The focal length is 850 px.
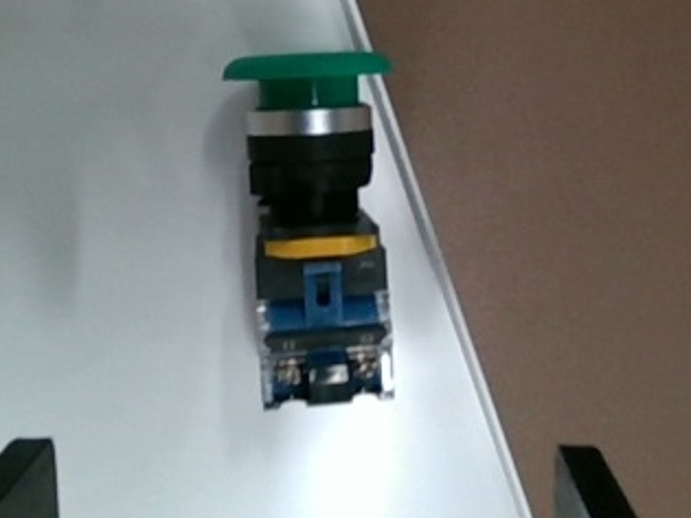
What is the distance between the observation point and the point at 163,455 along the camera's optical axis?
0.875 ft

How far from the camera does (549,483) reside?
316mm

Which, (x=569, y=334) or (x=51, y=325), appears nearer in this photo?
(x=51, y=325)

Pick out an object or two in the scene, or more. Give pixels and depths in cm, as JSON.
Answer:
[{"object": "green-capped button", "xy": [312, 220], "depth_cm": 19.3}]

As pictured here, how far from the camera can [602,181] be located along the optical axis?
29.5 cm

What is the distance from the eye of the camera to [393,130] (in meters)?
0.28

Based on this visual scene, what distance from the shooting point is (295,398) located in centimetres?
19.9

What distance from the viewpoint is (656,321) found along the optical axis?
307 mm

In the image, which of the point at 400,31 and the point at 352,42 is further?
the point at 400,31

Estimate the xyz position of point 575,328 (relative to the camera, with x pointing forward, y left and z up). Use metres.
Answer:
(0.305, -0.082, -0.024)

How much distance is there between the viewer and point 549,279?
11.84 inches

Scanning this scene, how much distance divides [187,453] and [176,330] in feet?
0.12

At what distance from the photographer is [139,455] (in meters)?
0.27

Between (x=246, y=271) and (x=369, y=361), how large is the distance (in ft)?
0.24

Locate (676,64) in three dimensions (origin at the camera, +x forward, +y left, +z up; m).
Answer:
(0.288, -0.116, 0.068)

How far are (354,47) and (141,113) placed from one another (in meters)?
0.07

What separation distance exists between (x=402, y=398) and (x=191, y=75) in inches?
4.65

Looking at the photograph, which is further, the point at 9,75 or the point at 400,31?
the point at 400,31
